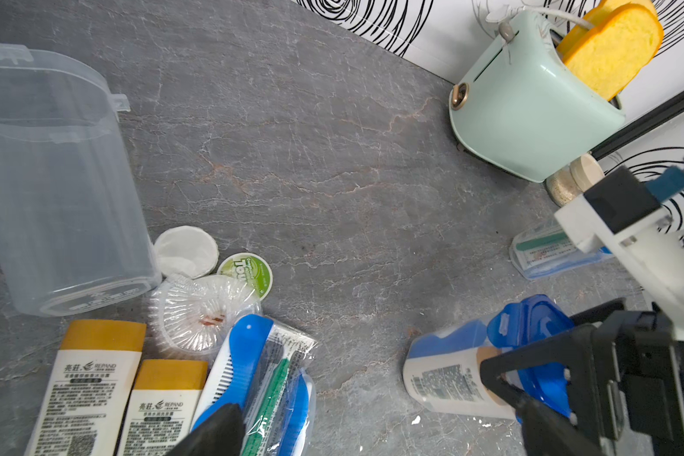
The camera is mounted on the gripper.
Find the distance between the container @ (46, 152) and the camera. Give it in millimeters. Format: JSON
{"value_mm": 189}

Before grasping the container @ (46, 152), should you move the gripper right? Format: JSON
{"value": false}

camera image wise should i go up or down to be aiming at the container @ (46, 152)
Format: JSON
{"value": "up"}

